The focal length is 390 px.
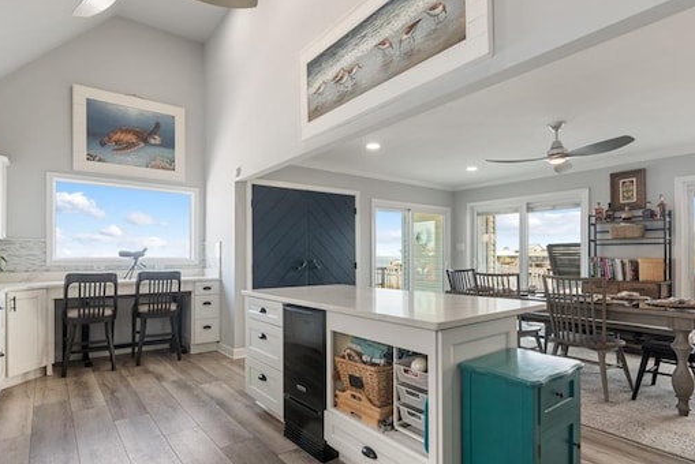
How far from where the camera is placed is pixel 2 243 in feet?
13.1

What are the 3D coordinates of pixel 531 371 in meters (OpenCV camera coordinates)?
(0.74, 0.57, 1.61)

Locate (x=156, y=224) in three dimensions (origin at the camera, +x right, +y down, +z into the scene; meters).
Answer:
(-2.48, -0.09, 5.02)

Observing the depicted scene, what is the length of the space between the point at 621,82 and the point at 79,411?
473 cm

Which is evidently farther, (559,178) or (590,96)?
(559,178)

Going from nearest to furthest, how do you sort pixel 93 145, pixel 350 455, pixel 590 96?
pixel 350 455 < pixel 590 96 < pixel 93 145

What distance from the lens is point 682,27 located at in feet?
7.67

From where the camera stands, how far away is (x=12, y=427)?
8.39 ft

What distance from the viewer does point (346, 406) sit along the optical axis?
216cm

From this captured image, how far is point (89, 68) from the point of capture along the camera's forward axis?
4.62m

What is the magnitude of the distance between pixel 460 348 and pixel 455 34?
1538 millimetres

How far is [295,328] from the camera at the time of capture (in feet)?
8.11

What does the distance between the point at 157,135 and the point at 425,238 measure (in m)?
4.51

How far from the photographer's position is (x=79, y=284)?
375cm

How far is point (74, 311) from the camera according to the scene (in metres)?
3.75

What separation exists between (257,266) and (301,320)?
2.43 meters

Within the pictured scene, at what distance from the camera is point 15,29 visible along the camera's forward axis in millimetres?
3497

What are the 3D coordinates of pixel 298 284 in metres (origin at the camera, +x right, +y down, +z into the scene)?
(-0.65, 0.70, 5.14)

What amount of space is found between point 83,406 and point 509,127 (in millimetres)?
4499

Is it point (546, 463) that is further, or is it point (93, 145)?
point (93, 145)

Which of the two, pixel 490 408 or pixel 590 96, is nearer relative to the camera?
pixel 490 408

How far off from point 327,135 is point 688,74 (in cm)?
261

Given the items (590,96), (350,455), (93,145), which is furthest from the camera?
(93,145)
